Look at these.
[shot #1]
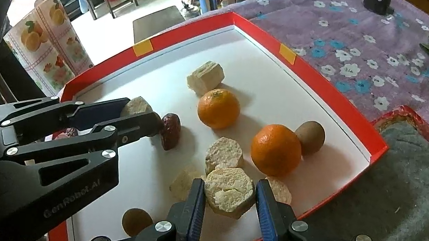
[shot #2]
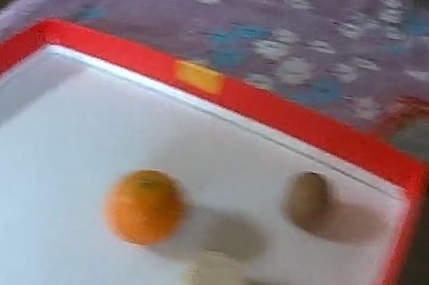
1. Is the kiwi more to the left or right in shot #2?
right
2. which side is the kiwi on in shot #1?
left
